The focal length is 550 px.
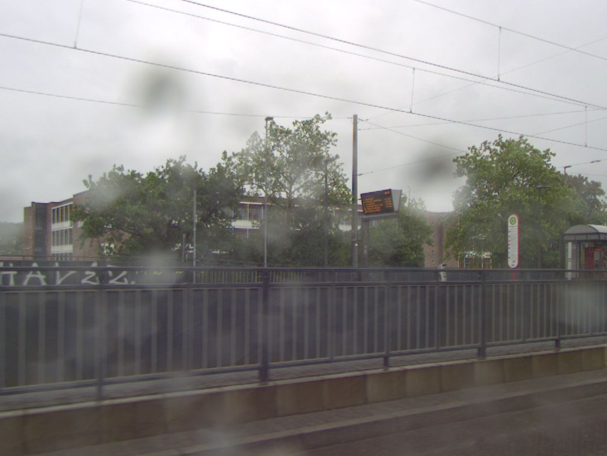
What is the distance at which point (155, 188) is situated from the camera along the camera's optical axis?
2999 centimetres

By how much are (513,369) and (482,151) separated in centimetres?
4408

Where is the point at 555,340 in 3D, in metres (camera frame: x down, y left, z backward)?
(1.38, -3.22, -7.15)

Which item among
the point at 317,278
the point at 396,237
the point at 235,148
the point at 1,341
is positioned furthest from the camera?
the point at 396,237

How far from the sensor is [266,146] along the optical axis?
36.6m

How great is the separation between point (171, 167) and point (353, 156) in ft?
43.0

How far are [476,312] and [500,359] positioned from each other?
58cm

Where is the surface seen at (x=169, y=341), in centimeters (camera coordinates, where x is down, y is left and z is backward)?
(88, 108, -433)

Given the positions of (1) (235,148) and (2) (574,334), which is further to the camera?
(1) (235,148)

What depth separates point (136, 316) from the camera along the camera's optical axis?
419 cm

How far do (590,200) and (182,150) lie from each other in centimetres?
5062

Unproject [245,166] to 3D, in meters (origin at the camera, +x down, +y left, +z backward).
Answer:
(-3.85, 3.83, -36.30)

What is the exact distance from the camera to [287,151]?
3787cm

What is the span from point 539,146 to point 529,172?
3.99 m

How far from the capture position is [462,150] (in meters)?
49.9

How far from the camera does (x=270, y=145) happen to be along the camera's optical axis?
119 ft

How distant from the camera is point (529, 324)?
678cm

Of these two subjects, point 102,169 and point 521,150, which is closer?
point 102,169

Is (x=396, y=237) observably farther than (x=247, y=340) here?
Yes

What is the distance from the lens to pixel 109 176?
100ft

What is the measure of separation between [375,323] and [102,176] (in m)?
30.8

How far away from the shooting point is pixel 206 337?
14.7ft

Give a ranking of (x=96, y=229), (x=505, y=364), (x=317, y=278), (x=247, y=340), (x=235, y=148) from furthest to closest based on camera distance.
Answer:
(x=235, y=148) > (x=96, y=229) > (x=317, y=278) > (x=505, y=364) > (x=247, y=340)
